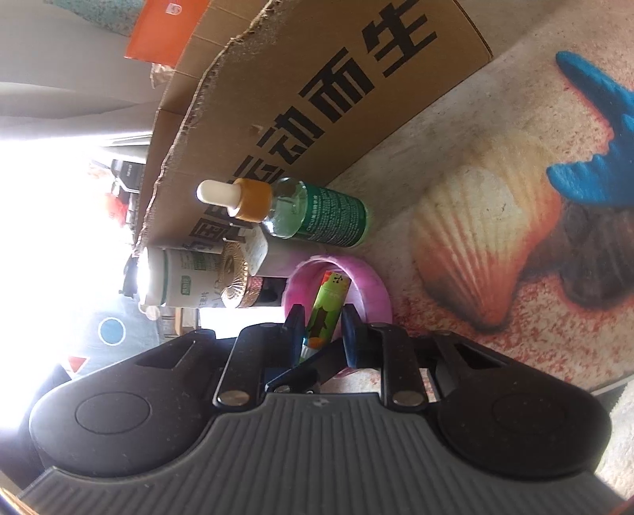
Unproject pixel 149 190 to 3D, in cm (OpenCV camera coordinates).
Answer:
(-18.7, -5.6, 28.5)

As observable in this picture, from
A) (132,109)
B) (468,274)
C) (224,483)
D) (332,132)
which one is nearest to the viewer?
(224,483)

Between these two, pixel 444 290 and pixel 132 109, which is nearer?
pixel 444 290

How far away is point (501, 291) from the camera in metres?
0.113

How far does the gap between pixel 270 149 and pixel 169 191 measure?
0.072 metres

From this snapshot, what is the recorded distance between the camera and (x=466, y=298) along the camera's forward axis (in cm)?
12.6

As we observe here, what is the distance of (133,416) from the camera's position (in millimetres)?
43

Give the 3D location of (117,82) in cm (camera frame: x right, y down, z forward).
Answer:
(-97.5, -76.5, 102.1)

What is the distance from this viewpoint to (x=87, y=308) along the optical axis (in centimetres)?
171.1

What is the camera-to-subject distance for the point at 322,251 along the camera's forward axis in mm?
203

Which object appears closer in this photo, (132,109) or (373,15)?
(373,15)

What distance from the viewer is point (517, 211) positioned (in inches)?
4.35

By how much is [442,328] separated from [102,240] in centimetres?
252.2

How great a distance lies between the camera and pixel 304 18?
0.290 ft

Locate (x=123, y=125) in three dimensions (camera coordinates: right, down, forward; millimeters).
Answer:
(-883, -522, 1040)

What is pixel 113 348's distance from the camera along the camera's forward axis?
173.2cm

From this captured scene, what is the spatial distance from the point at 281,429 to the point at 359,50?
0.135 m

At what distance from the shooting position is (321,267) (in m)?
0.183

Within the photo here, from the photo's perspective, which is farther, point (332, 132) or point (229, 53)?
point (332, 132)

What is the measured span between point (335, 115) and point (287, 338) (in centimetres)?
11.2

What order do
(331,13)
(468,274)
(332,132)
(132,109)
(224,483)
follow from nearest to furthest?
(224,483)
(331,13)
(468,274)
(332,132)
(132,109)

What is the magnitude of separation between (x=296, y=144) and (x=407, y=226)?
7.7 cm

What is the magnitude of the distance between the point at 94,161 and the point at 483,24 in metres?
2.644
